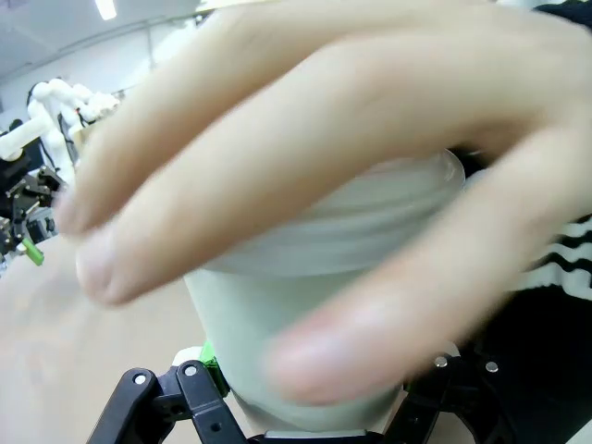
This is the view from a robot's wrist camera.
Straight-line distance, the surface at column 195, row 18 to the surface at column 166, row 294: 6.794 m.
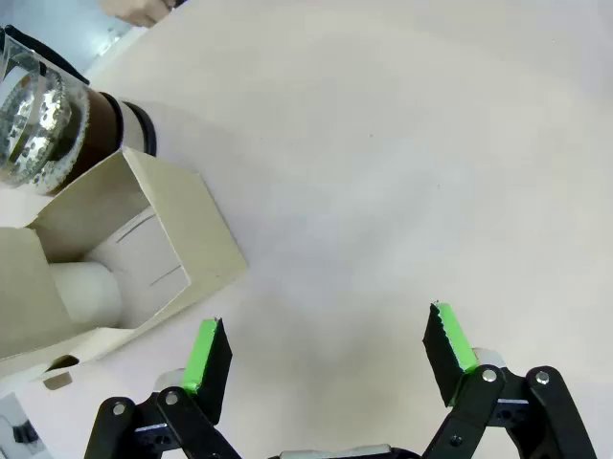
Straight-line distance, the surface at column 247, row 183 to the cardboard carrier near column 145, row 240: 0.095 m.
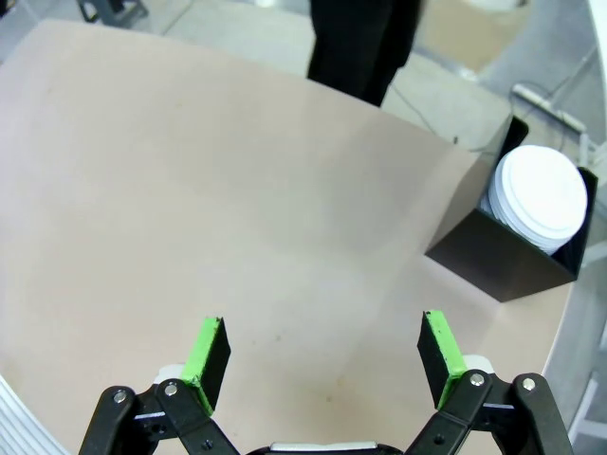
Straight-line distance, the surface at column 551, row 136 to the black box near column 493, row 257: 1.687 m.
